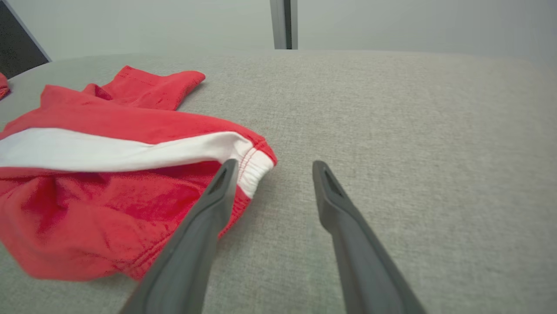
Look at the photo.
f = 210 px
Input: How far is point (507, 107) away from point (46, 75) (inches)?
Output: 27.9 in.
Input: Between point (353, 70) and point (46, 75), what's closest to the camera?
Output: Point (353, 70).
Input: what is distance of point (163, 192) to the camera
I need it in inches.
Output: 5.1 in.
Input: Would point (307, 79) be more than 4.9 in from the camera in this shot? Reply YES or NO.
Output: YES.
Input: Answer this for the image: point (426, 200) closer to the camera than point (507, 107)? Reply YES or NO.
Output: YES.
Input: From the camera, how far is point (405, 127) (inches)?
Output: 7.1 in.
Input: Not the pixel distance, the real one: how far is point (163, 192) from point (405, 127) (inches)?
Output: 7.5 in.
